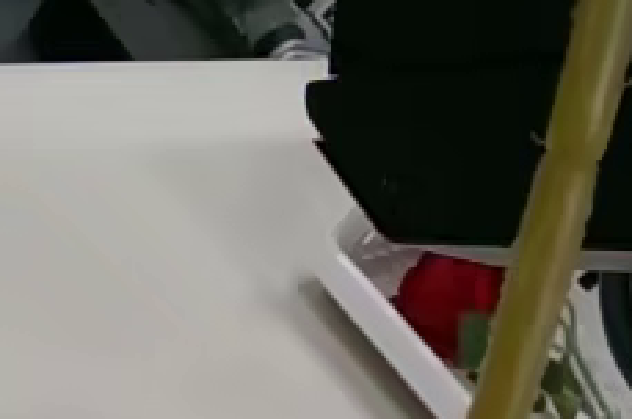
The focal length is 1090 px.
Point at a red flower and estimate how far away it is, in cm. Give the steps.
Position in the image: (434, 296)
Edge pixels: (412, 270), (470, 313)
Span in the image = √((470 − 412)² + (313 − 270)²) = 72 px
Real span ≈ 4.7 cm
Depth = focal length × real span / span in the image = 1090 × 4.7 / 72 = 71.2 cm
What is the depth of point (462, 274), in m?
0.693
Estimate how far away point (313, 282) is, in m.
0.710
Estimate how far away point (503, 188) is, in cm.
11.8
